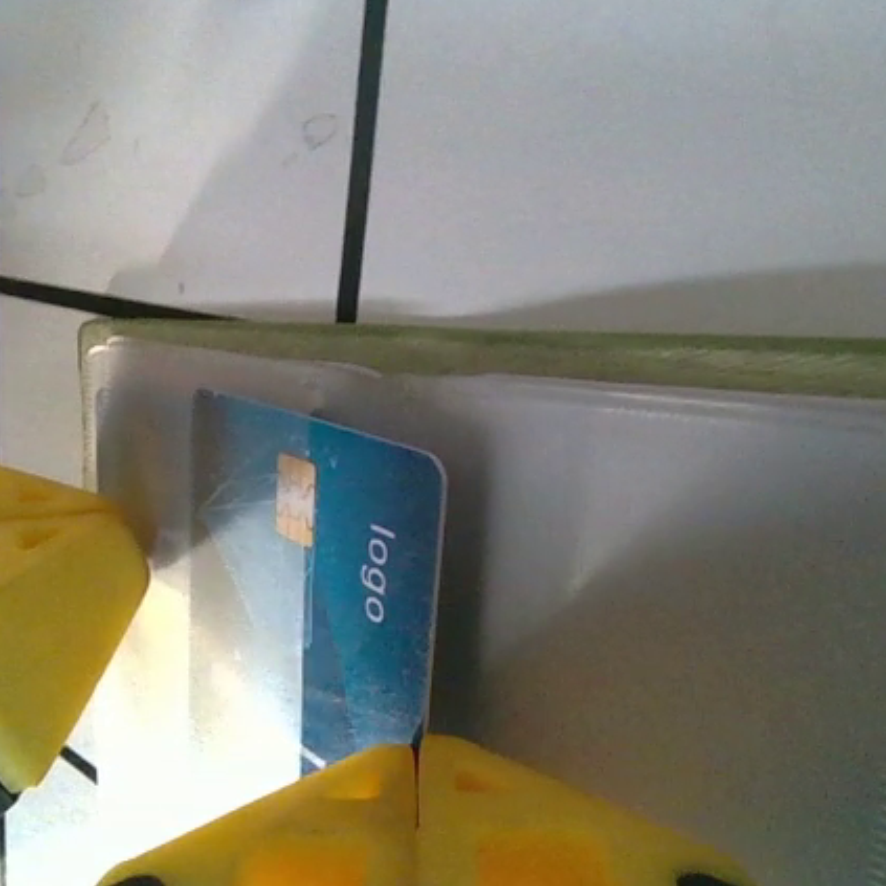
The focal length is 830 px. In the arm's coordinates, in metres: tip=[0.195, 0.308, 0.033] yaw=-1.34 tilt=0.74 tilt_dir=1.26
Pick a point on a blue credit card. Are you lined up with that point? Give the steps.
Blue credit card: pixel (355, 581)
Where the gripper would land if lowered vertically: (499, 735)
Offset right in the picture ≈ -0.017 m
Offset up in the picture ≈ 0.020 m
Picture right, in the arm's axes = (cos(yaw), sin(yaw)) = (cos(-1.34), sin(-1.34)) = (0.229, -0.973)
Picture up, in the arm's axes = (-sin(yaw), cos(yaw)) = (0.973, 0.229)
Move = offset right × picture right + offset up × picture up = -0.017 × (0.229, -0.973) + 0.020 × (0.973, 0.229) = (0.016, 0.021) m
Goal = tip + move = (0.195, 0.308) + (0.016, 0.021) = (0.211, 0.329) m
Distance to move = √(0.016² + 0.021²) = 0.026 m
Lined up (within 0.02 m)? 0.026 ≥ 0.02, so no
